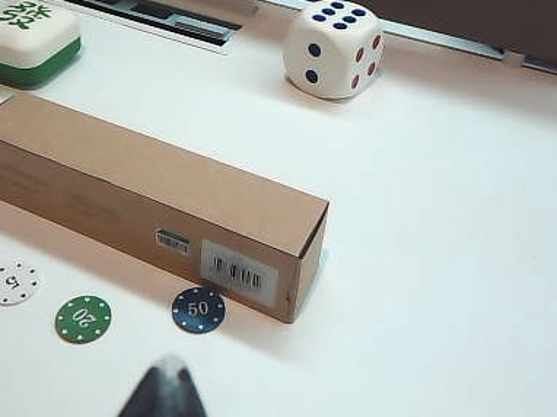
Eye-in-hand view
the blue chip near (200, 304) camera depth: 0.484 m
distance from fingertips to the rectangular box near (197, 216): 0.371 m
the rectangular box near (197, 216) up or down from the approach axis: down
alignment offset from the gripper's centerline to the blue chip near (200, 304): 0.018 m to the left, 0.291 m down
